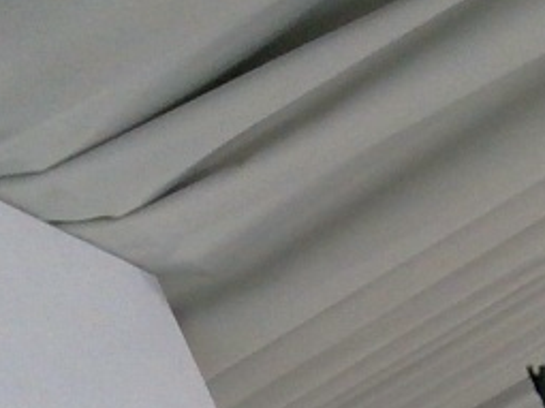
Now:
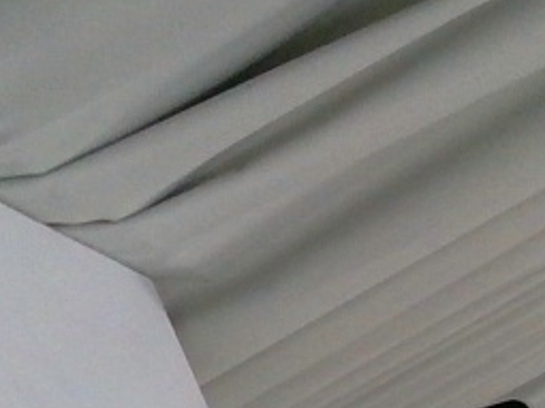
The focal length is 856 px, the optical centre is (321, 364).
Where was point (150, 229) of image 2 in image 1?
[152, 225]
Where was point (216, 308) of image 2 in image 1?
[221, 303]
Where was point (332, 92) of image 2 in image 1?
[332, 84]
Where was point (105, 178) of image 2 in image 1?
[105, 174]
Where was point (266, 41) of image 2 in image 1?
[263, 33]
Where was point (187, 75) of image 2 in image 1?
[184, 69]
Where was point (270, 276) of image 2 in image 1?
[274, 270]
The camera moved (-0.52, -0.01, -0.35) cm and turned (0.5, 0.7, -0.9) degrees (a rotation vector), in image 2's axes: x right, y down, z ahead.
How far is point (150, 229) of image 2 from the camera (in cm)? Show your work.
Match in image 1: (152, 225)
Lens distortion: small
Without the rotation = (152, 225) rotated by (-0.5, -0.7, 0.9) degrees = (144, 230)
Shift in x = 144 - 150 = -6 px, too small to triangulate
Depth by eye ≈ 81.9 cm
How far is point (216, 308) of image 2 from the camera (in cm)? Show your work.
Match in image 1: (221, 303)
Lens distortion: small
Without the rotation = (221, 303) rotated by (-0.5, -0.7, 0.9) degrees = (211, 309)
Shift in x = 211 - 216 = -5 px, too small to triangulate
Depth by eye ≈ 101.1 cm
